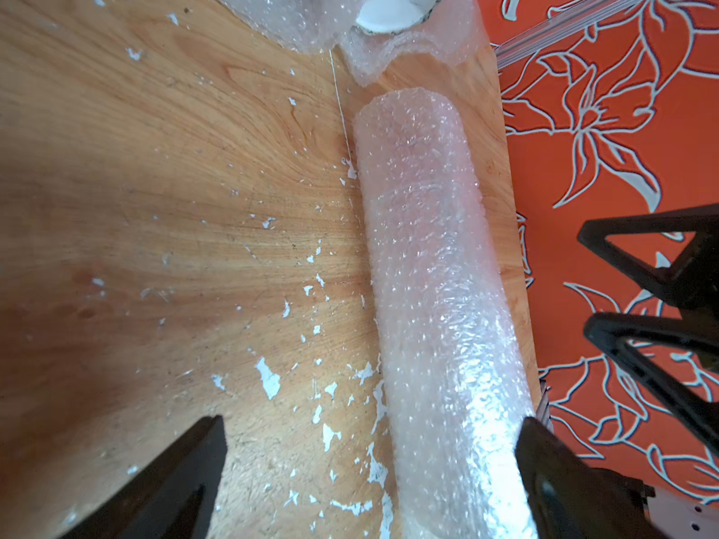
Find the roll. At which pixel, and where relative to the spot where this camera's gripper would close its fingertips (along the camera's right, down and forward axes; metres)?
(431, 279), offset (0.042, -0.042, 0.095)

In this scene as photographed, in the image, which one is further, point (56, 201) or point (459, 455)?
point (459, 455)

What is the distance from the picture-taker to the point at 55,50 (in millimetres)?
104

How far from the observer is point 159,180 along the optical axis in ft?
0.408

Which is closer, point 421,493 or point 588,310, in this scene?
point 421,493

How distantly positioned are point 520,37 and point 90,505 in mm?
860

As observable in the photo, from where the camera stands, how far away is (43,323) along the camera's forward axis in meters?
0.097

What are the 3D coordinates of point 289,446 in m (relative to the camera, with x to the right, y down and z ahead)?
(-0.035, 0.084, 0.158)

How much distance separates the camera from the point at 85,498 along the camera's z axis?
10.0 cm

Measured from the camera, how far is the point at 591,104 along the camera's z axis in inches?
23.55

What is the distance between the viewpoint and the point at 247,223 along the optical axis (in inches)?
6.00

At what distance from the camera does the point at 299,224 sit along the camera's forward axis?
0.177 meters

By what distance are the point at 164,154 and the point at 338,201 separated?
10.2cm

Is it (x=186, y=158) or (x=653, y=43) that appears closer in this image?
(x=186, y=158)

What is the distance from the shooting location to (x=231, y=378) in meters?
0.139

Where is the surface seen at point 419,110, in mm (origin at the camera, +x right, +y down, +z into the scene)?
(42, -104, 207)

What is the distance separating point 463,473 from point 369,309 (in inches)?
4.21

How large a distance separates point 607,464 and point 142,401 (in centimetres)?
85.8
